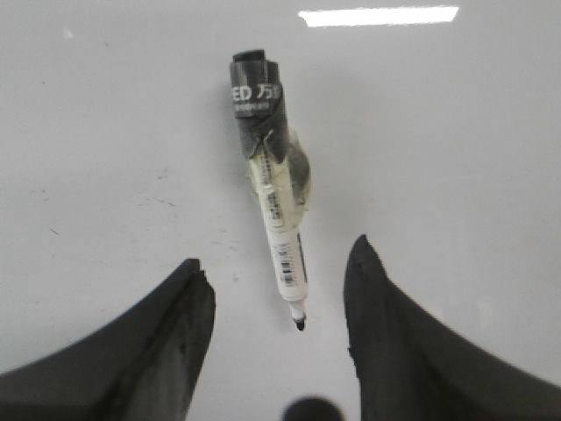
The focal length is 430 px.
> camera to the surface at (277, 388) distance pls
25.0cm
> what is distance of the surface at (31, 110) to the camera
19.1cm
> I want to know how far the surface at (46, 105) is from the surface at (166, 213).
7.1cm
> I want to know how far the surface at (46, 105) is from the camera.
19.0cm
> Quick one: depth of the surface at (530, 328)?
24.2cm
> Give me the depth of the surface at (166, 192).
20.6cm
